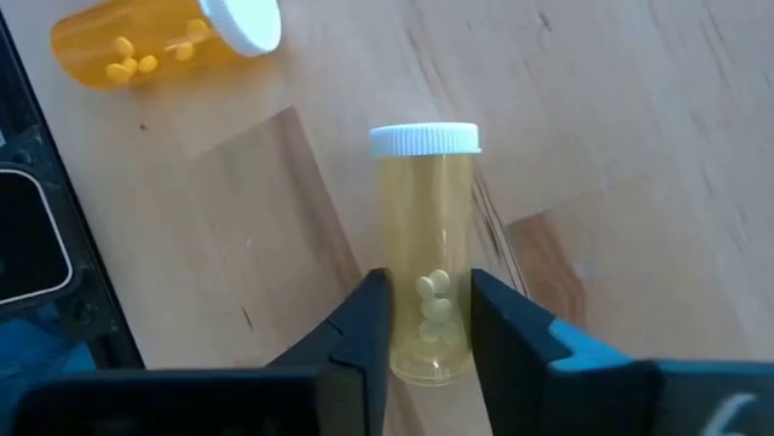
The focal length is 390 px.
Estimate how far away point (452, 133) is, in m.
0.089
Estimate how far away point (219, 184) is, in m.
0.116
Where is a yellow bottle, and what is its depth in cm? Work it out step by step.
Location: (426, 244)
Edges: (423, 123), (446, 382)
Apparent span = sqrt((446 - 423)^2 + (382 - 123)^2) = 260 px
Real span: about 6.3 cm
Depth = focal length * real span / apparent span = 390 * 6.3 / 260 = 9.4 cm
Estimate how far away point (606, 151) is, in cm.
9.3
